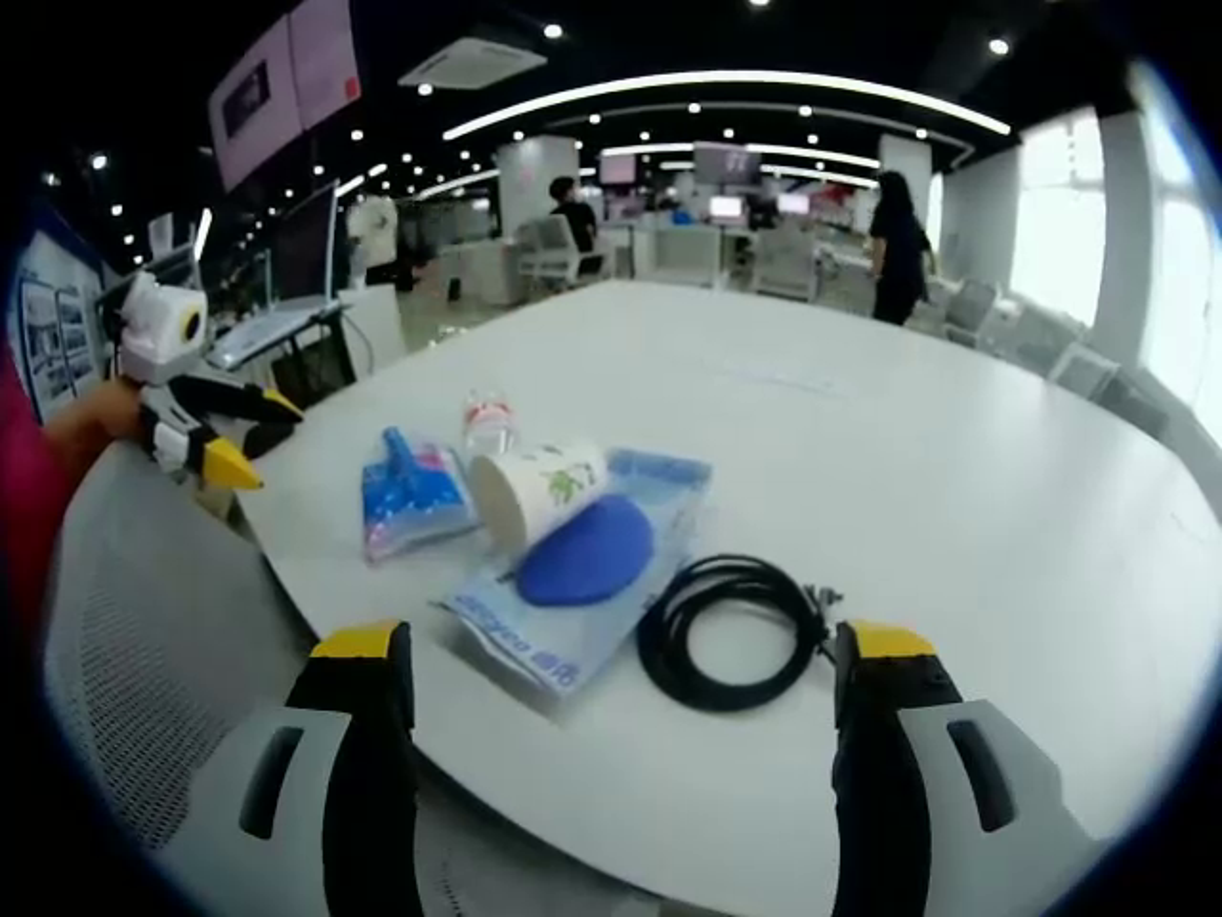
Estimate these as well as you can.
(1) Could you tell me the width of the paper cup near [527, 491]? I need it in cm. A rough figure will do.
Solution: 6 cm
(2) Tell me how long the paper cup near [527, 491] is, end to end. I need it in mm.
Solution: 88 mm
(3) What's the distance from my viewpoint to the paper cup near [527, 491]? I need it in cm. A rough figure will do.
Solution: 24 cm
